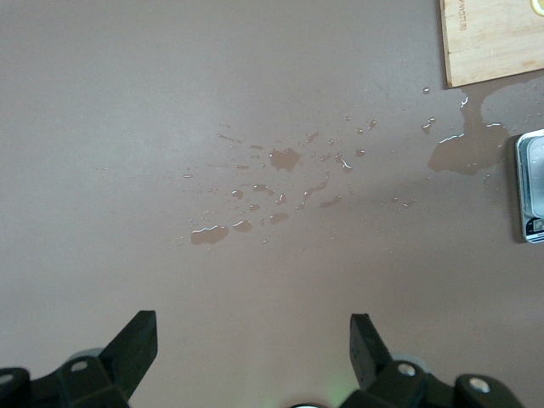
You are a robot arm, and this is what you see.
**the camera and the spot at pixel (229, 93) more than 50 inches apart? (Y/N)**
N.

**the camera and the spot at pixel (64, 216) more than 20 inches apart? (Y/N)**
Y.

**the camera and the spot at pixel (341, 86) more than 10 inches apart? (Y/N)**
Y.

**the camera and the spot at pixel (189, 176) more than 13 inches apart? (Y/N)**
Y.

**the camera and the spot at pixel (292, 97) more than 40 inches apart? (Y/N)**
N.

